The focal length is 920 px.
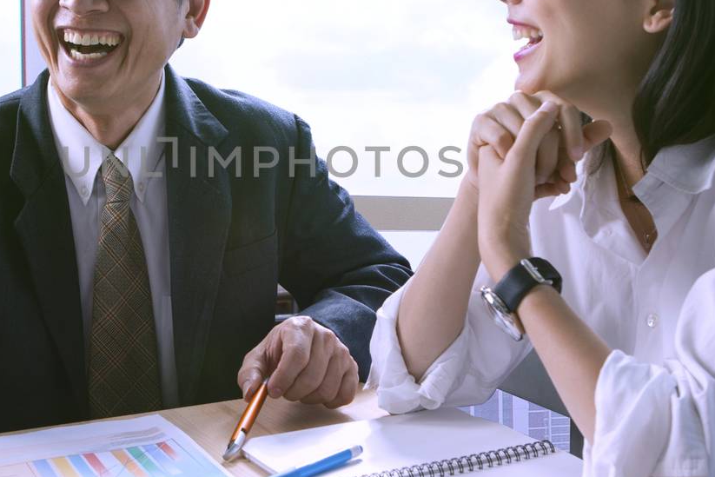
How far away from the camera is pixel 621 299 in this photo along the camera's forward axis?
130 centimetres

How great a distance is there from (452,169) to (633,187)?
66.7 inches

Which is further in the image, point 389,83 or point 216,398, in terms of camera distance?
point 389,83

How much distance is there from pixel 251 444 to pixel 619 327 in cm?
54

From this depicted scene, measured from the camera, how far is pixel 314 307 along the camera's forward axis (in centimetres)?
153

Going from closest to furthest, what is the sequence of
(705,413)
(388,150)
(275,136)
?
(705,413) < (275,136) < (388,150)

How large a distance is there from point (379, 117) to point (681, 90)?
1.68 meters

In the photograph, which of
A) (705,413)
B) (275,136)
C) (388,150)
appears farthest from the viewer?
(388,150)

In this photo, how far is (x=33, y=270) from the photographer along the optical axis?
1.37 metres

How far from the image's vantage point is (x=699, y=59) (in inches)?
45.4

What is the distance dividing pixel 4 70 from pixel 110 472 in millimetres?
1706

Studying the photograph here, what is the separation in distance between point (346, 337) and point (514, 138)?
43cm

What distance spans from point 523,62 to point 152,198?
0.66 metres

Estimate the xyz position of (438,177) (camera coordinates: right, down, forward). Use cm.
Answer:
(25, -19, 289)

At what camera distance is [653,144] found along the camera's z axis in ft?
4.03

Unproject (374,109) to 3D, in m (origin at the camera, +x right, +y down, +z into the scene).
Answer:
(0.05, -0.40, 2.80)

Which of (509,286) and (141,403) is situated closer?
(509,286)

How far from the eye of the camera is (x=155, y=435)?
1.09 m

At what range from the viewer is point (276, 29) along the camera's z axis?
2641 mm

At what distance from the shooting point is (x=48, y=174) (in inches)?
56.3

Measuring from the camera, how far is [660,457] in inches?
34.7

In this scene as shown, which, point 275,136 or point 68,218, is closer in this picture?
point 68,218

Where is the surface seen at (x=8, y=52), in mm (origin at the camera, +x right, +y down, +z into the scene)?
(-940, -498, 2357)
